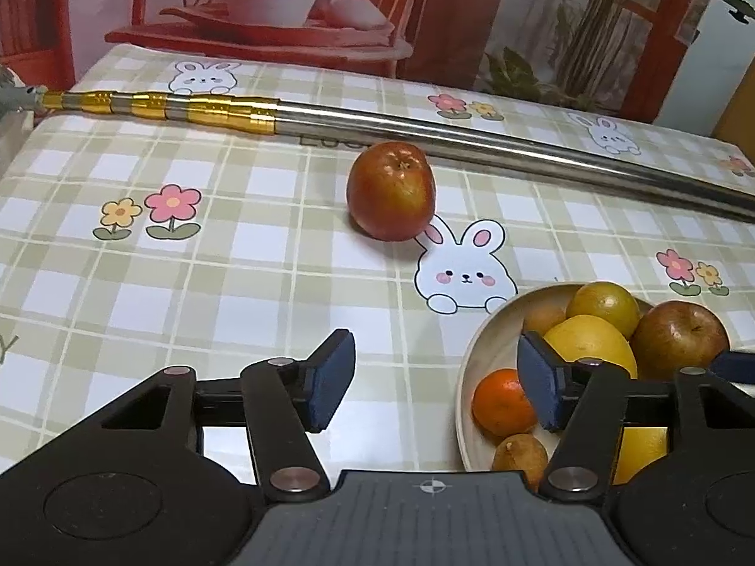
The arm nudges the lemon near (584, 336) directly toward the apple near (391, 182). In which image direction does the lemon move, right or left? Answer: left
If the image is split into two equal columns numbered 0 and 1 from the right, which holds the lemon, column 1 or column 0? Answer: column 0
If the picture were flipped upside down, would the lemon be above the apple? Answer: yes
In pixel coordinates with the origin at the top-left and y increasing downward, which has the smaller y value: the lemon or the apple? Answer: the apple
